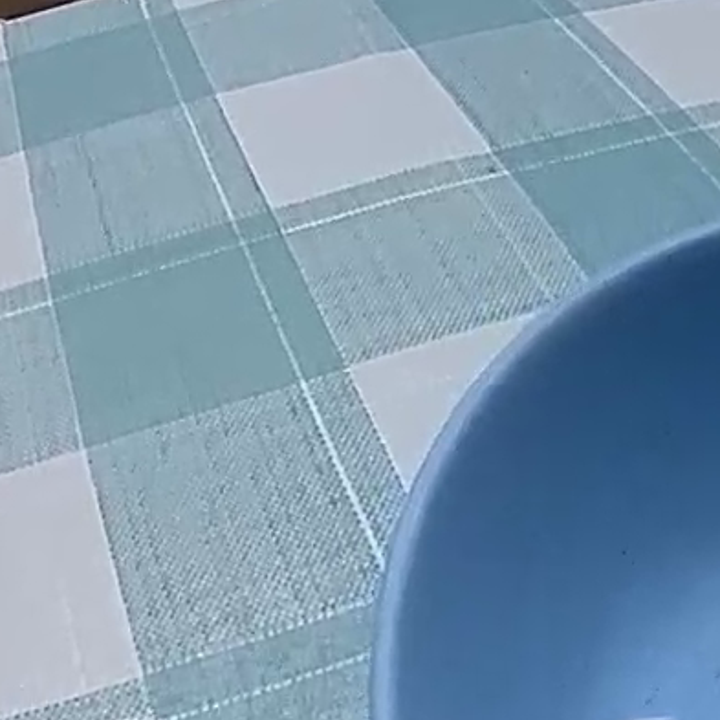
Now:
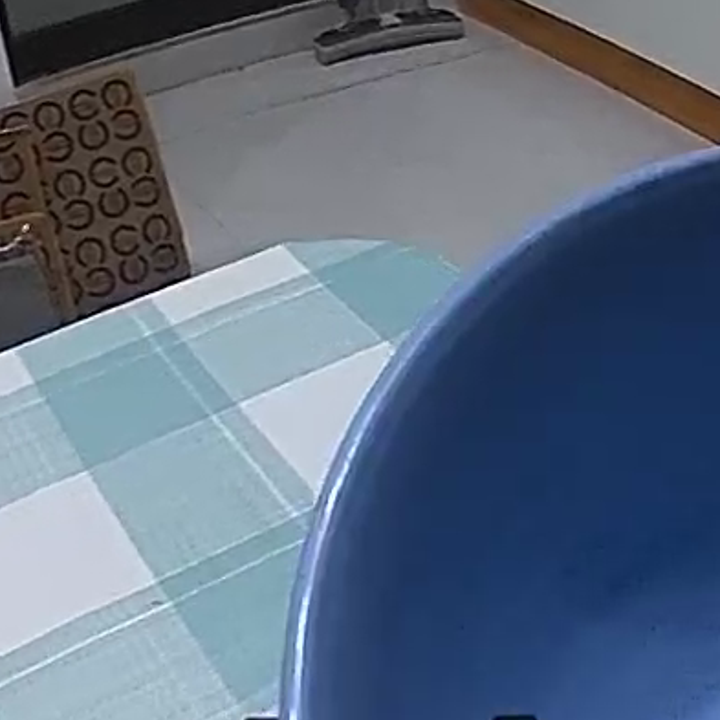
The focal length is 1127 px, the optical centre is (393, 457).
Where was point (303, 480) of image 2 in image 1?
[659, 87]
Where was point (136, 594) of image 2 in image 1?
[468, 159]
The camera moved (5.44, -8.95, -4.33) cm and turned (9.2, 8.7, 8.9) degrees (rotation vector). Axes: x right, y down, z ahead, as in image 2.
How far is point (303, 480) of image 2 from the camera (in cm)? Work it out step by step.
Same point in image 1: (659, 87)
Lens distortion: too large to triangulate
Estimated depth: about 45.7 cm
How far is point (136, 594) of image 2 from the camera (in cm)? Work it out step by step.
Same point in image 1: (468, 159)
Lens distortion: too large to triangulate
Estimated depth: about 41.5 cm
